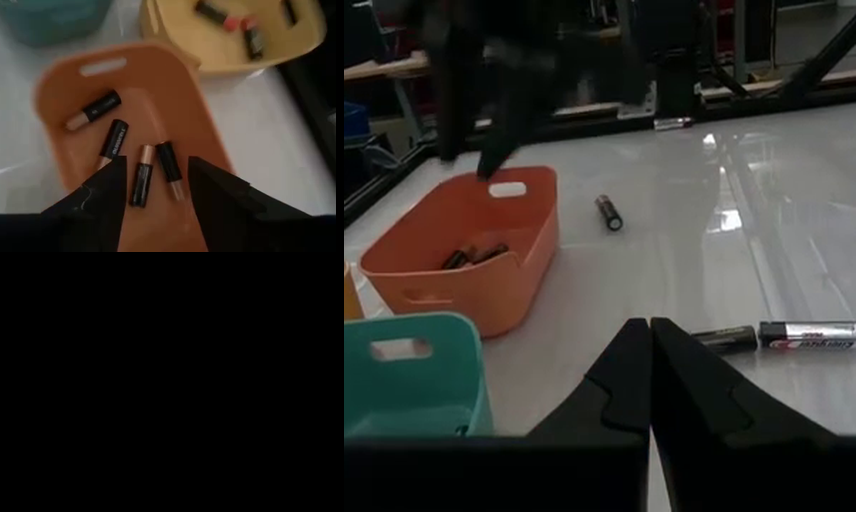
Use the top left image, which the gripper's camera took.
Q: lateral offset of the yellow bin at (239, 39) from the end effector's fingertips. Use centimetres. 10.4 centimetres to the right
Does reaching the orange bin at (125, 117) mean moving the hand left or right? left
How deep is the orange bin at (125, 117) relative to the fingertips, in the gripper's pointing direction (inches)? 3.5 inches
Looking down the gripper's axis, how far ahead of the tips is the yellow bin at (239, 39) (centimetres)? 17.2 centimetres
